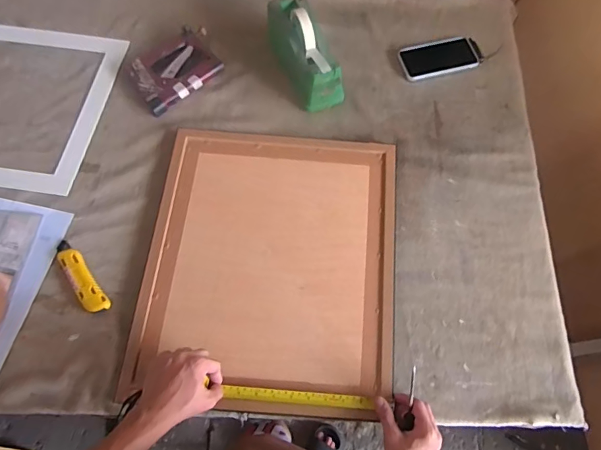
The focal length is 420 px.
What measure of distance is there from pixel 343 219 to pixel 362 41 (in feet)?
1.42

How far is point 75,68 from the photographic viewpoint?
0.92m

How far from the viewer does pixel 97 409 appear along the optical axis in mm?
631

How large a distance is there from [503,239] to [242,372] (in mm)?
496

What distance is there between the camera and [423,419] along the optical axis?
563 mm

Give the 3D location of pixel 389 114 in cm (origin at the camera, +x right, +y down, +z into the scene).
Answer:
(18.0, -21.6, 84.9)

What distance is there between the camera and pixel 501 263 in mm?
714

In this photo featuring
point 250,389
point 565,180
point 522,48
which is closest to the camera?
point 250,389

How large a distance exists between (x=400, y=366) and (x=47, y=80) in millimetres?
887

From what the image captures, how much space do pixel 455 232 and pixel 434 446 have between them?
359 mm

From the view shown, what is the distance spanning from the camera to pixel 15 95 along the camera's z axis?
0.92 meters

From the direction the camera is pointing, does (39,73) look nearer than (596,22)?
Yes

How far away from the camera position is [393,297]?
0.68 metres

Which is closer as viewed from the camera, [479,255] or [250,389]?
[250,389]

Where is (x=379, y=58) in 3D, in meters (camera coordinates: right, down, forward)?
(0.170, -0.346, 0.915)

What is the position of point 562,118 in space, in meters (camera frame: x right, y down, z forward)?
(0.931, -0.375, 1.479)

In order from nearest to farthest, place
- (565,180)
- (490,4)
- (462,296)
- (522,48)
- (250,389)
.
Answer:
1. (250,389)
2. (462,296)
3. (490,4)
4. (565,180)
5. (522,48)

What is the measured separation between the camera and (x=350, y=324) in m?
0.66

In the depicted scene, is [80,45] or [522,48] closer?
[80,45]

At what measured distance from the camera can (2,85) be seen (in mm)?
934

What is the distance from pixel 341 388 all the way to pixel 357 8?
32.13 inches

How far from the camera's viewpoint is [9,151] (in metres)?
0.85

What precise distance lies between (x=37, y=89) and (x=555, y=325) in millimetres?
1071
